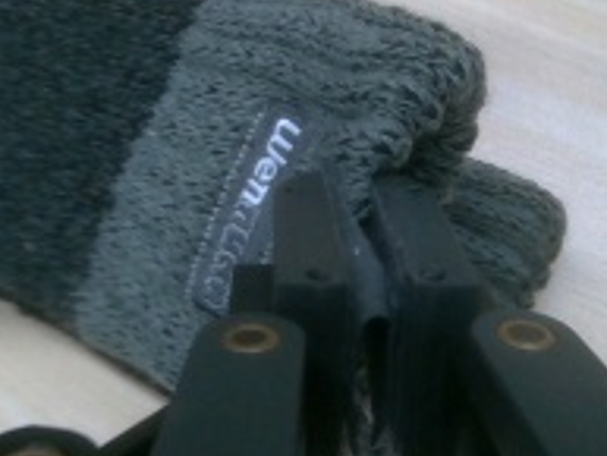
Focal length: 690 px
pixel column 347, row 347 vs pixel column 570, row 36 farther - Pixel column 570, row 36.
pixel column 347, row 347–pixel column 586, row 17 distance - 5.2 inches.
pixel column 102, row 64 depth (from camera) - 5.8 inches.
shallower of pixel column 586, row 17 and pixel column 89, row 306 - Pixel column 89, row 306.
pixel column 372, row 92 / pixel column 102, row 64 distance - 2.7 inches.
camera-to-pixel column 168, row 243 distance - 4.9 inches.
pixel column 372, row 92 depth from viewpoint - 4.3 inches.
